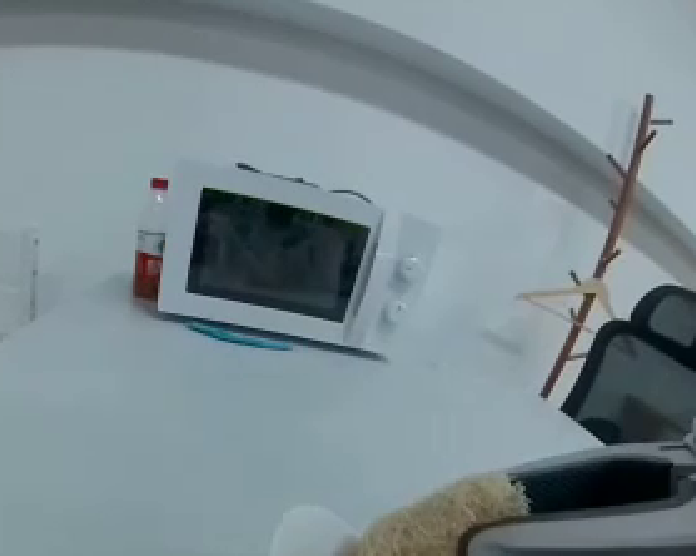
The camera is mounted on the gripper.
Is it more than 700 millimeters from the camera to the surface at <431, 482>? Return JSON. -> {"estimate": false}
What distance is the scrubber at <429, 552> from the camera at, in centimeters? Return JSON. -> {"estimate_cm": 11.4}
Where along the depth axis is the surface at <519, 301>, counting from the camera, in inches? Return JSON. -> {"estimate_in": 51.6}
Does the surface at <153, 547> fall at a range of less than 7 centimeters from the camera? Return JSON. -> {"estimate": false}
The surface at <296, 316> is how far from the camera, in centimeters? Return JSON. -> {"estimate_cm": 62.3}
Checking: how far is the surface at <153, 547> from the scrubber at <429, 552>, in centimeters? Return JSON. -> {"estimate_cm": 15.7}
